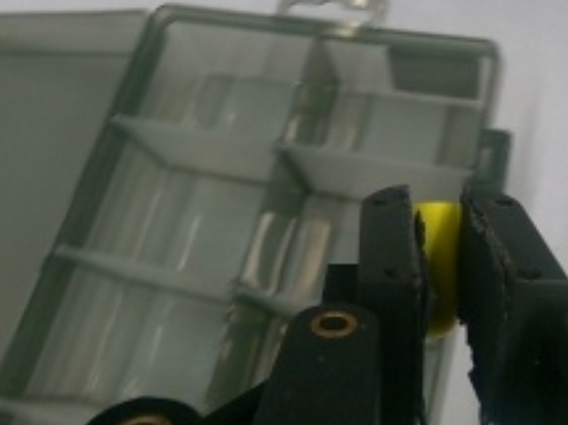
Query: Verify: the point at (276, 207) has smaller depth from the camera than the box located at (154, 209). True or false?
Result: true
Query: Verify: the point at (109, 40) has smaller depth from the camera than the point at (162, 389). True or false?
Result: false
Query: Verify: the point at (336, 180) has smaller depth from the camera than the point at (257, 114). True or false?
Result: true
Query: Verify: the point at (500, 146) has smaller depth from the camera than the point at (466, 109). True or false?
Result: true
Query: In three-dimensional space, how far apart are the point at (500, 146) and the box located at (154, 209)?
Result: Straight line: 139 mm.
